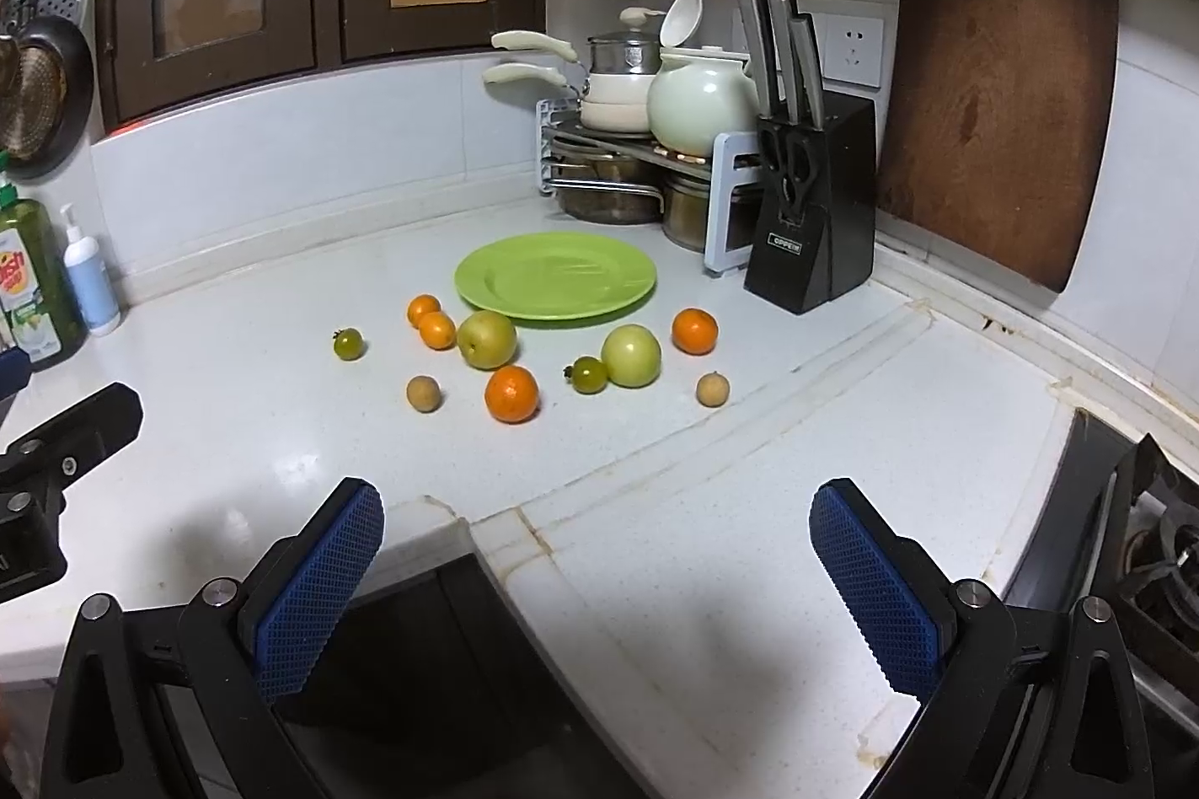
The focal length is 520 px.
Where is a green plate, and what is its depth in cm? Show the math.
Position in the image: (536, 276)
Edges: (455, 276), (655, 276)
Apparent size = 655 - 455 = 200 px
Actual size ≈ 21.9 cm
Depth = focal length · actual size / apparent size = 520 · 21.9 / 200 = 56.9 cm
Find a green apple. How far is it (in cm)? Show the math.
Position in the image: (484, 337)
Edges: (461, 352), (513, 326)
Apparent size = √((513 - 461)² + (352 - 326)²) = 58 px
Actual size ≈ 4.8 cm
Depth = focal length · actual size / apparent size = 520 · 4.8 / 58 = 43.0 cm
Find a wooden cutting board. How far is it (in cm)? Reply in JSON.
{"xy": [966, 10], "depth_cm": 36.9}
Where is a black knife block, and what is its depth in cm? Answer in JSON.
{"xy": [807, 261], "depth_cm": 49.9}
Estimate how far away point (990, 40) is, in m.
0.362
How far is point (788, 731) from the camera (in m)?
0.178
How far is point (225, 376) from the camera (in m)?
0.408
